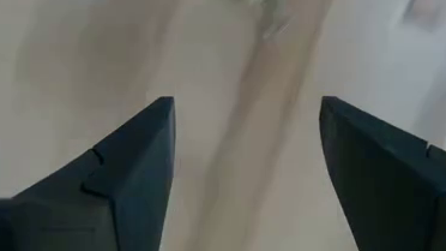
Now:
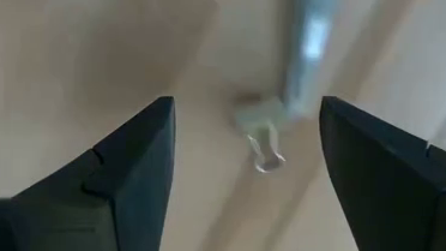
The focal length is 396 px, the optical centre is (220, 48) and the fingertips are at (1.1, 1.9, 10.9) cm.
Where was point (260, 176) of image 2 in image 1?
[269, 41]
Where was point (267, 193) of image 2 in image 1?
[278, 57]
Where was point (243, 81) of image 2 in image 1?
out of view
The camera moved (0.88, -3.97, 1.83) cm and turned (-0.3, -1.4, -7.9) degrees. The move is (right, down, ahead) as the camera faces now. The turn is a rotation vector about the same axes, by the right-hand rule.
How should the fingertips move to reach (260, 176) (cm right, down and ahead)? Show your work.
Match in image 1: (269, 41)
Lens distortion: small
Corrected for the turn = (269, 41) rotated by (0.3, 1.4, 7.9) degrees = (279, 46)
Parallax in y = 46 - 176 = -130 px
Pixels from centre = 46 - 48 = -2 px
Depth = (focal length * move down - pixels from centre * move ahead) / parallax = (396 * (-3.97) - (-2) * 1.83) / (-130) = (-1572.12 - (-3.66)) / (-130) = -1568.46 / (-130) = 12.1 cm
Right of the camera = (x - centre x) * depth / focal length = (260 - 220) * 12.1 / 396 = 1.2 cm
Down from the camera = (y - centre y) * depth / focal length = (176 - 48) * 12.1 / 396 = 3.9 cm
From the fingertips = (right, down, depth) - fingertips = (1.2, 3.9, 12.1) - (1.1, 1.9, 10.9) = (0.1, 2.0, 1.2) cm
Between the fingers? no
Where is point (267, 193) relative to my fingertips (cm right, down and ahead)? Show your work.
Match in image 1: (278, 57)
Lens distortion: small
Corrected for the turn = (278, 57) rotated by (0.3, 1.4, 7.9) degrees = (286, 64)
Parallax in y = 64 - 193 = -129 px
Pixels from centre = 64 - 48 = 16 px
Depth = (focal length * move down - pixels from centre * move ahead) / parallax = (396 * (-3.97) - 16 * 1.83) / (-129) = (-1572.12 - 29.28) / (-129) = -1601.4 / (-129) = 12.4 cm
Right of the camera = (x - centre x) * depth / focal length = (267 - 220) * 12.4 / 396 = 1.5 cm
Down from the camera = (y - centre y) * depth / focal length = (193 - 48) * 12.4 / 396 = 4.5 cm
From the fingertips = (right, down, depth) - fingertips = (1.5, 4.5, 12.4) - (1.1, 1.9, 10.9) = (0.4, 2.6, 1.5) cm
Between the fingers? no
